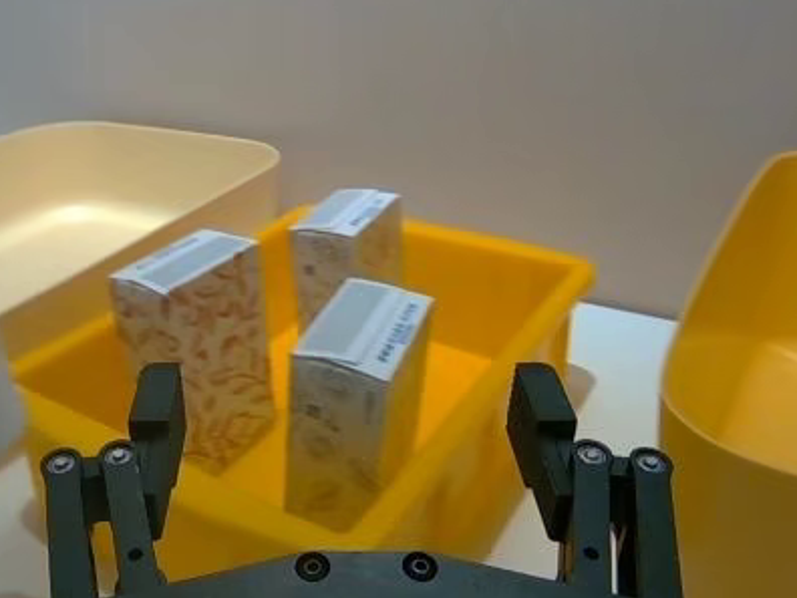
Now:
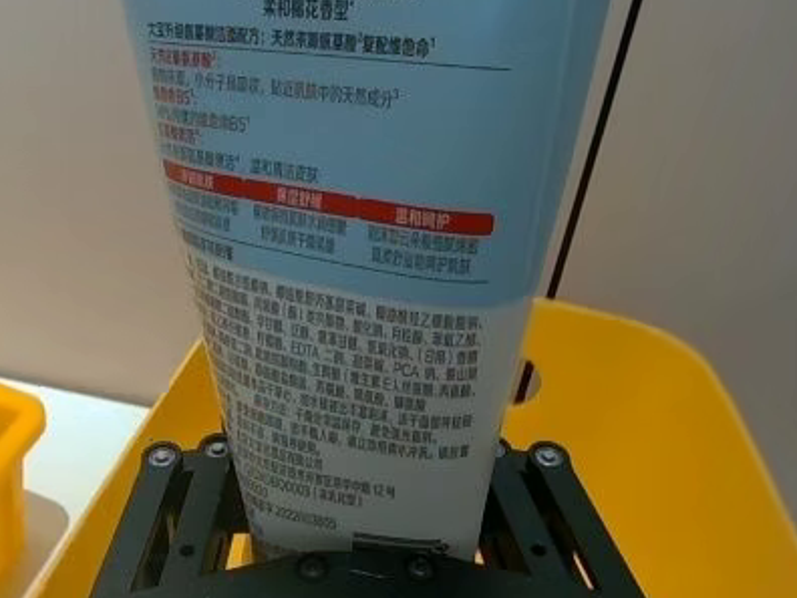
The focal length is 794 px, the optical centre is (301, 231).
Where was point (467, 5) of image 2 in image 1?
moved
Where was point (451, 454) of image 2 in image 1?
out of view
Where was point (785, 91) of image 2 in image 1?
out of view
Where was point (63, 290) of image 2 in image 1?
[569, 207]
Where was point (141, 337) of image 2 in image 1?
[639, 247]
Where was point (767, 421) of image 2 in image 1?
out of view
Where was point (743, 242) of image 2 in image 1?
out of view
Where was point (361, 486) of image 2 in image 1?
out of view
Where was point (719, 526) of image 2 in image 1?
out of view
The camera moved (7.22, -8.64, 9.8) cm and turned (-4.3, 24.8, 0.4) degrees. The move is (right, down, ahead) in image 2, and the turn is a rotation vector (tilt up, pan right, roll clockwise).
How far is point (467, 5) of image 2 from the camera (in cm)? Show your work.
Same point in image 1: it moved, so can't triangulate
Depth by eye ≈ 9.0 cm
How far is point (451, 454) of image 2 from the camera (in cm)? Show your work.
Same point in image 1: out of view, so can't triangulate
Depth by eye ≈ 12.2 cm
